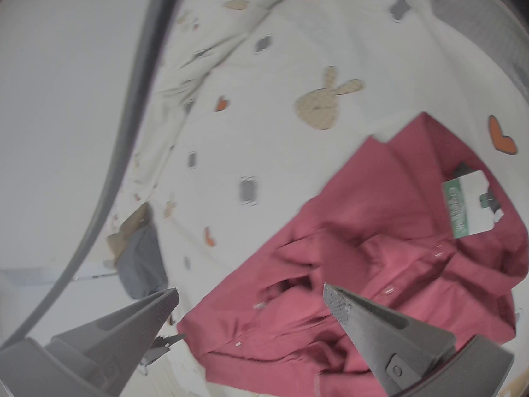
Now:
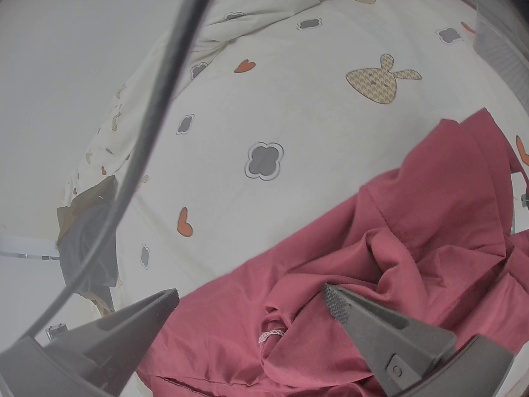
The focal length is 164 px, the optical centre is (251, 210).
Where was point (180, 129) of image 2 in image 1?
[190, 165]
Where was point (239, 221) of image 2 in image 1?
[241, 234]
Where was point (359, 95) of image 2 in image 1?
[306, 124]
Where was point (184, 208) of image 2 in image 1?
[207, 227]
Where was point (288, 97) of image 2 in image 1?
[256, 135]
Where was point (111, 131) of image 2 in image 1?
[134, 168]
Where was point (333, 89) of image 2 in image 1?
[286, 122]
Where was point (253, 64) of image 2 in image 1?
[227, 102]
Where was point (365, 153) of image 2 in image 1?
[311, 179]
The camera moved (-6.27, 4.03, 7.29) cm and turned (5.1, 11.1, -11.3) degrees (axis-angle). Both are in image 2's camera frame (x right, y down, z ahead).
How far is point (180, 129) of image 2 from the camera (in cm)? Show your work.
Match in image 1: (190, 165)
Lens distortion: too large to triangulate
Estimated depth ≈ 27.3 cm
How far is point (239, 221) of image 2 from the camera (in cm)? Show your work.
Match in image 1: (241, 234)
Lens distortion: small
Corrected for the turn = (241, 234) rotated by (-5.1, -11.1, 11.3) degrees = (202, 244)
Parallax in x = 202 - 239 = -37 px
Pixels from centre = 202 - 251 = -49 px
Depth = (focal length · move right - pixels from centre · move ahead) / parallax = (164 · (-6.27) - (-49) · 7.29) / (-37) = (-1028.28 - (-357.21)) / (-37) = -671.07 / (-37) = 18.1 cm
